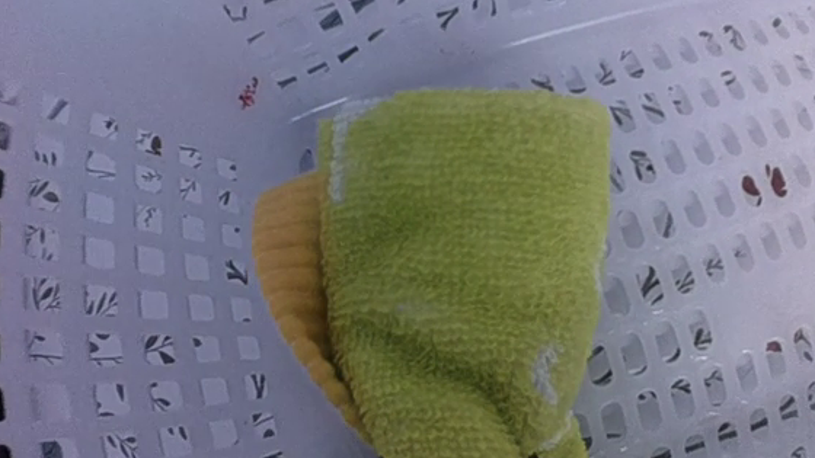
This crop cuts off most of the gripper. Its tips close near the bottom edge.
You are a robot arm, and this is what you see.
From the tips of the fingers, how far is it to the white perforated plastic basket at (x=194, y=3)?
about 13 cm
